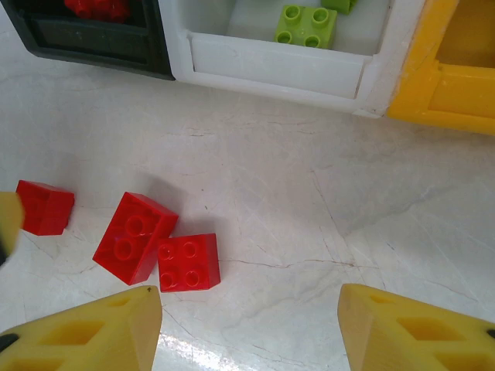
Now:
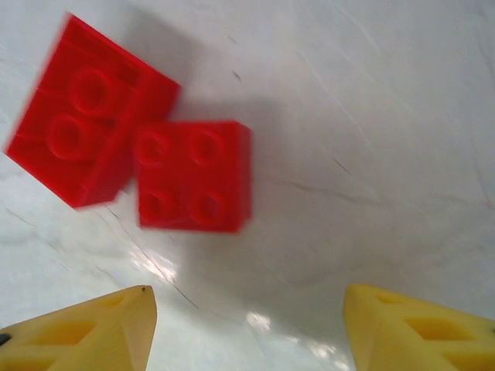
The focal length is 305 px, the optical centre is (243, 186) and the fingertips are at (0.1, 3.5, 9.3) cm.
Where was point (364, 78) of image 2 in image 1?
[267, 204]
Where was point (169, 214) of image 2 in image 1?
[175, 283]
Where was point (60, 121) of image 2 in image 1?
[121, 241]
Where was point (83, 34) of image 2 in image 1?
[131, 200]
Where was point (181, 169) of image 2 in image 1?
[180, 260]
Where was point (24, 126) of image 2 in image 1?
[102, 245]
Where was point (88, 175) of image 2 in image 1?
[135, 267]
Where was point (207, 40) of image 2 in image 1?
[190, 191]
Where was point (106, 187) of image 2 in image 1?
[144, 272]
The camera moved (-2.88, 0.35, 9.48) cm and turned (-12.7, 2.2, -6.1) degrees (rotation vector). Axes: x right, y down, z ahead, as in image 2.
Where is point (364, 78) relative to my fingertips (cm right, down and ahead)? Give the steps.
In image 1: (267, 204)
Lens distortion: small
With the camera's turn undone = (267, 204) rotated by (12.7, -2.2, 6.1) degrees = (257, 138)
Shift in x = 257 - 364 = -107 px
Pixels from centre = 257 - 243 = 14 px
Depth = (focal length * move right - pixels from centre * move ahead) / shift = (305 * (-2.88) - 14 * 9.48) / (-107) = (-878.4 - 132.72) / (-107) = -1011.12 / (-107) = 9.4 cm
Right of the camera = (x - centre x) * depth / focal length = (364 - 243) * 9.4 / 305 = 3.7 cm
Down from the camera = (y - centre y) * depth / focal length = (78 - 186) * 9.4 / 305 = -3.3 cm
From the fingertips = (right, down, depth) - fingertips = (3.7, -3.3, 9.4) - (0.1, 3.5, 9.3) = (3.6, -6.8, 0.1) cm
Between the fingers? no
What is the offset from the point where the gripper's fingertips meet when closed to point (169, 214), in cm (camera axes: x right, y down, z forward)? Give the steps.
In image 1: (175, 283)
Lens distortion: small
With the camera's turn undone = (175, 283) rotated by (12.7, -2.2, 6.1) degrees = (160, 205)
Shift in x = 160 - 169 = -9 px, too small to triangulate
Estimated depth ≈ 8.6 cm
Right of the camera = (x - centre x) * depth / focal length = (169 - 243) * 8.6 / 305 = -2.1 cm
Down from the camera = (y - centre y) * depth / focal length = (214 - 186) * 8.6 / 305 = 0.8 cm
From the fingertips = (right, down, depth) - fingertips = (-2.1, 0.8, 8.6) - (0.1, 3.5, 9.3) = (-2.2, -2.7, -0.7) cm
Between the fingers? no
